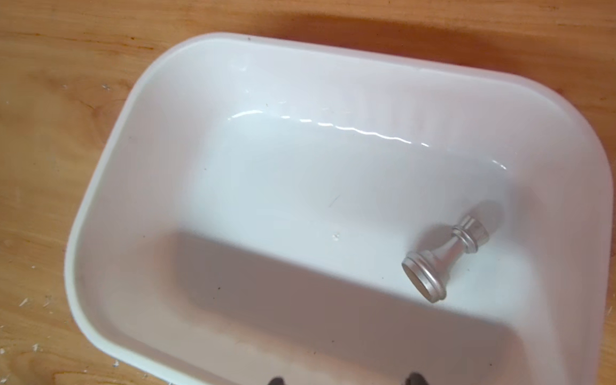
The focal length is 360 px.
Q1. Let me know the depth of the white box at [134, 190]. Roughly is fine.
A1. about 0.23 m

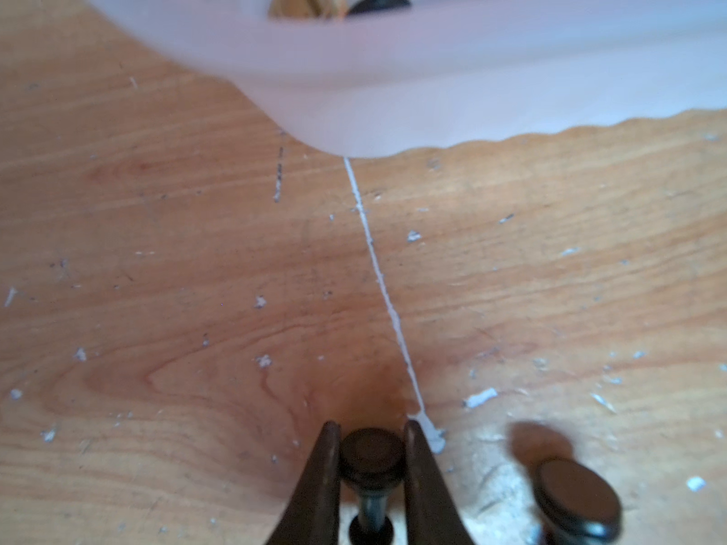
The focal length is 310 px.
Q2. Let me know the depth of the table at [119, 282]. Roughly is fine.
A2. about 0.11 m

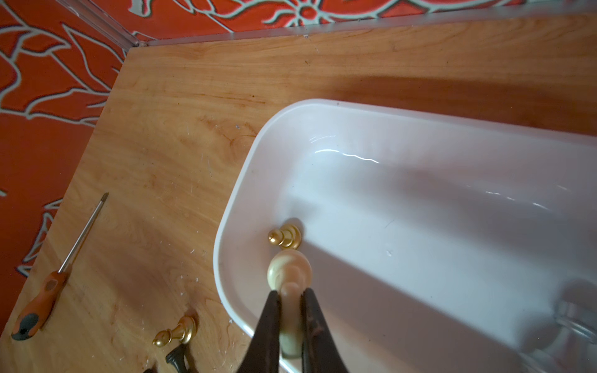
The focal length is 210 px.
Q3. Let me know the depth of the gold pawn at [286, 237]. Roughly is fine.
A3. about 0.20 m

